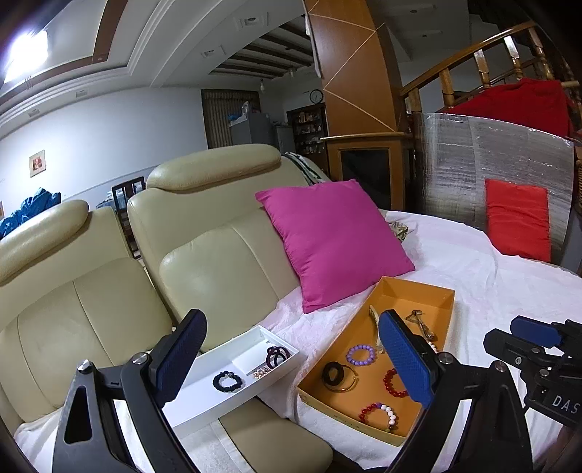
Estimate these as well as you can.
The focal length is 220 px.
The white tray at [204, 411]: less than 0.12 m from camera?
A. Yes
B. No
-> B
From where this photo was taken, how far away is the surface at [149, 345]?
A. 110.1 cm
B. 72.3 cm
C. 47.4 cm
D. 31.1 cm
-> C
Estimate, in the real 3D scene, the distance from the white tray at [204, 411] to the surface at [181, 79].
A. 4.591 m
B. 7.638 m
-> A
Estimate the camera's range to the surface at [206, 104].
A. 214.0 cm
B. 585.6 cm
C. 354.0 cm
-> C
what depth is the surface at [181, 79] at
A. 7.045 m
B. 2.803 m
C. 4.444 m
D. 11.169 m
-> B
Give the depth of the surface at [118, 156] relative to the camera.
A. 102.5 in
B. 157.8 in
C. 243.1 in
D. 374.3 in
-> A
